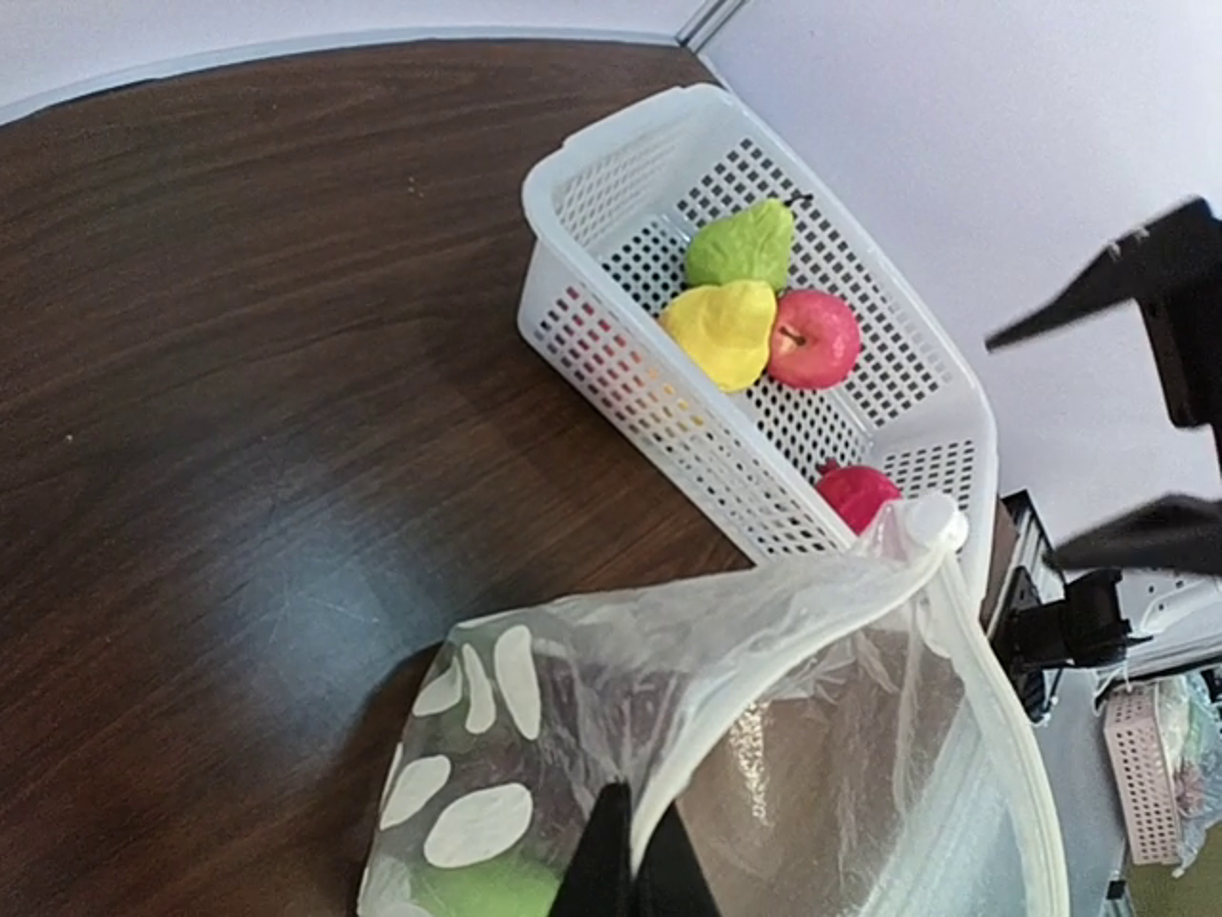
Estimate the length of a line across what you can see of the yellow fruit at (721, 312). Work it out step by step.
True size ≈ 6.2 cm
Opposite edges: (697, 287), (767, 361)
Size in the image = √((767 − 697)² + (361 − 287)²) = 102 px
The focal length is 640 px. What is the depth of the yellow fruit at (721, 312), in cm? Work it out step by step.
Distance from the camera = focal length × true size ÷ size in the image = 640 × 6.2 ÷ 102 = 38.9 cm
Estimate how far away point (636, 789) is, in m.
0.08
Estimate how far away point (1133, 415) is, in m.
0.58
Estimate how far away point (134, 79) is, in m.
0.26
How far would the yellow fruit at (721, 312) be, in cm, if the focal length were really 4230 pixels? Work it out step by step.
Distance from the camera = focal length × true size ÷ size in the image = 4230 × 6.2 ÷ 102 = 257.1 cm
